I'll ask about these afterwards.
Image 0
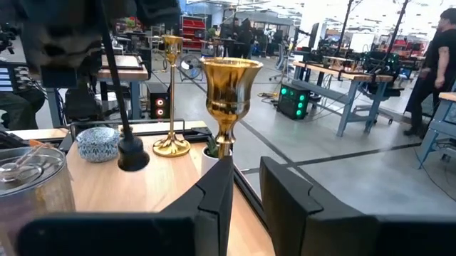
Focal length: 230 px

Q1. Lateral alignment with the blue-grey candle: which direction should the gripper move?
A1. left

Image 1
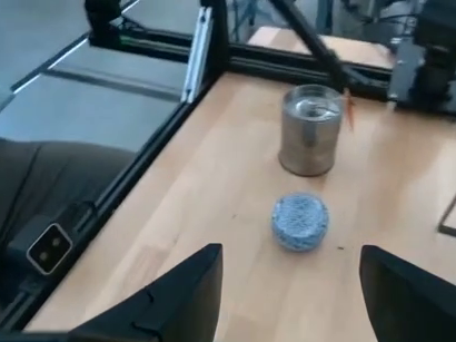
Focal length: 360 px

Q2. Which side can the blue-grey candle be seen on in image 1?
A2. right

